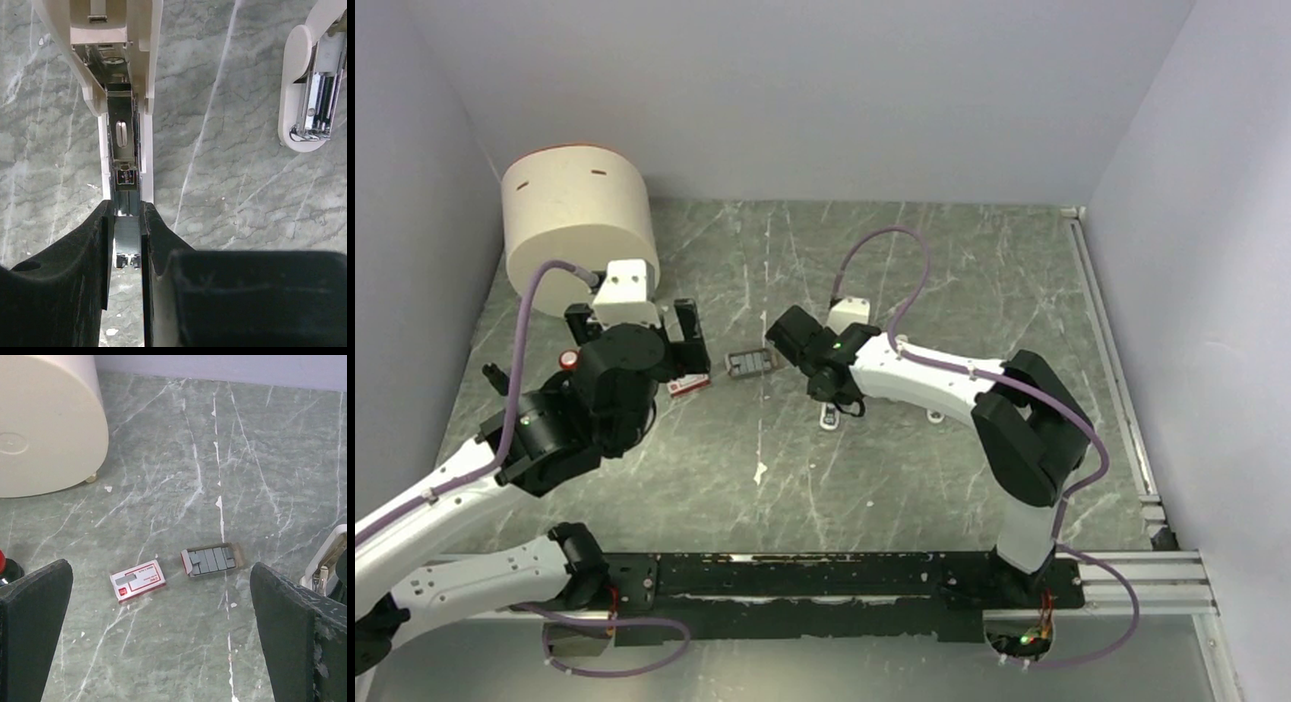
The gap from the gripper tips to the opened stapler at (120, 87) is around 0.058 m.
